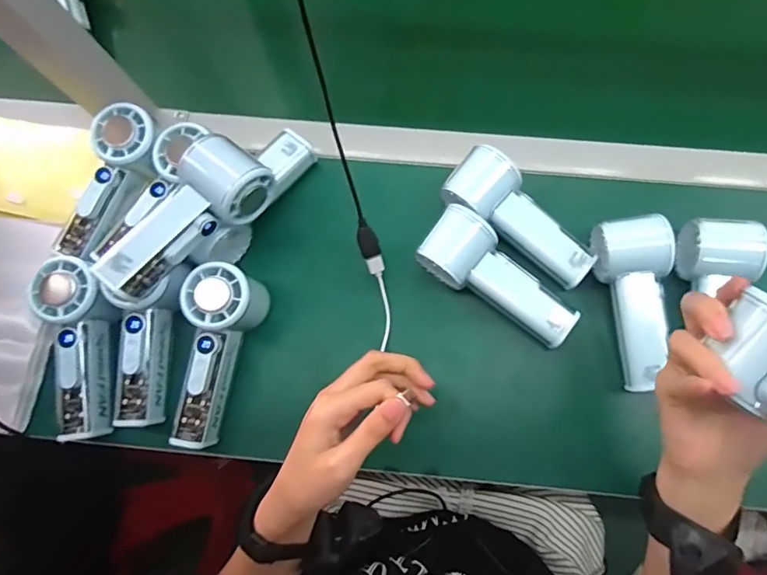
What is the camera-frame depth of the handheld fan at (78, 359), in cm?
41.4
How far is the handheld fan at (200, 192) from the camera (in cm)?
39.8
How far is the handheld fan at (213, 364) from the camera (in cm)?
42.1
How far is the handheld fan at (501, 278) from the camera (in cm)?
43.6
